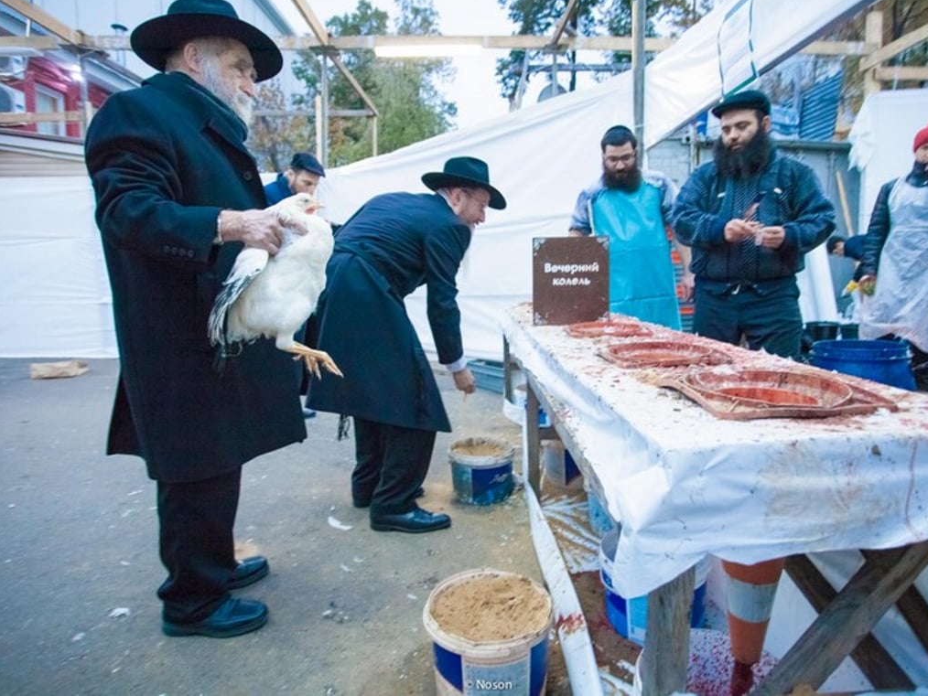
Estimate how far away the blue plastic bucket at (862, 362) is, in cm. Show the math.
Edge pixels: (807, 356), (915, 384)
Actual span: about 36.5 cm
Apparent span = sqrt((915 - 807)^2 + (384 - 356)^2) = 112 px
Focal length: about 580 px
Depth = focal length * actual span / apparent span = 580 * 36.5 / 112 = 189.0 cm
